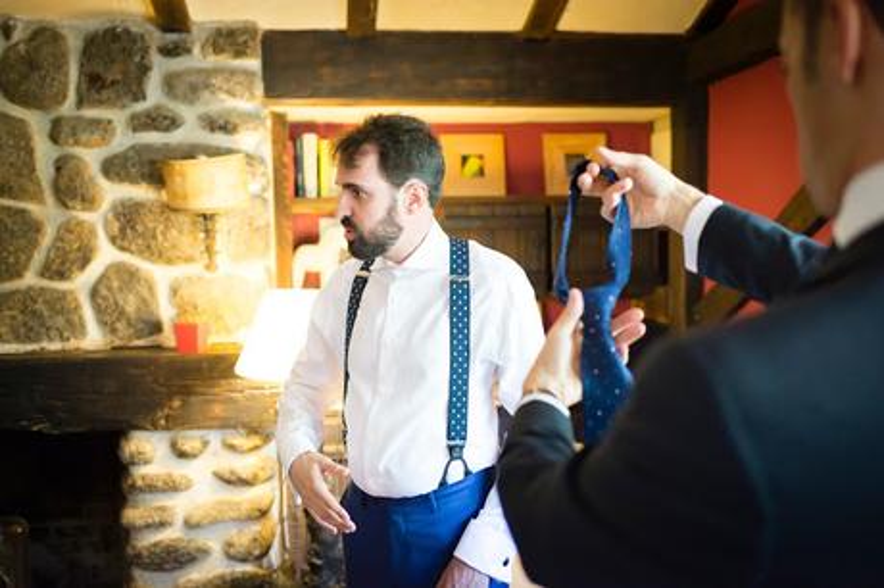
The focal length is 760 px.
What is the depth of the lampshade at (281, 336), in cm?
242.4
